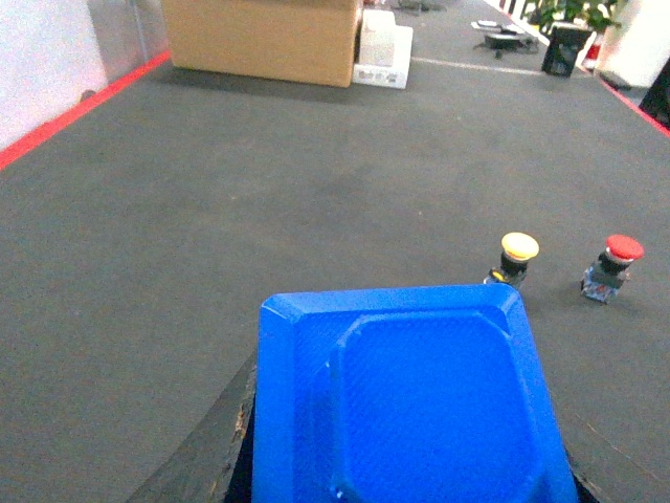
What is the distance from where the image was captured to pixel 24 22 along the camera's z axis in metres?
0.722

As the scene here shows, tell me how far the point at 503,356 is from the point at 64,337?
18.66 inches

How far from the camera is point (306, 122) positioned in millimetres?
885

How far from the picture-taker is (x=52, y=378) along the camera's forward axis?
387mm

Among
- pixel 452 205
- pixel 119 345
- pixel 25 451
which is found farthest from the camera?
pixel 452 205

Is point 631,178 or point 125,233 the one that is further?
point 631,178

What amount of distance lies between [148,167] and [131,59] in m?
0.538

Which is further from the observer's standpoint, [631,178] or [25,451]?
[631,178]

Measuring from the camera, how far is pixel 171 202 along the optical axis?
62.3 centimetres

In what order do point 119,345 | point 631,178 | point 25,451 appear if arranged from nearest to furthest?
1. point 25,451
2. point 119,345
3. point 631,178

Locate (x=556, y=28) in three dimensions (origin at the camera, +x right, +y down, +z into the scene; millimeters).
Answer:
(631, -700, 1261)

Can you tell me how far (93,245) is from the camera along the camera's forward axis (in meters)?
0.535

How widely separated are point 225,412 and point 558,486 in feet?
0.171

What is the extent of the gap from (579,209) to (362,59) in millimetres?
662

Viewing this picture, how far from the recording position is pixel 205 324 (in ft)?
1.476

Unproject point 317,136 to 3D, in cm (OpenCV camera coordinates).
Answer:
(-5.5, -24.8, 83.5)

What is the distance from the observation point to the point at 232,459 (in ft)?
0.201

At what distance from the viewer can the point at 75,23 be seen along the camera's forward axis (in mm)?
843

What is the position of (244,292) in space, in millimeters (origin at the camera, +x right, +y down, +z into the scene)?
(-117, 36, 491)

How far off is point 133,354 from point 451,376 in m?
0.420

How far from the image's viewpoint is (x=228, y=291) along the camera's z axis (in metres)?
0.489

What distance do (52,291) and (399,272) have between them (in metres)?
0.399

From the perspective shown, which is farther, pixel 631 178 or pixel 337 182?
pixel 631 178
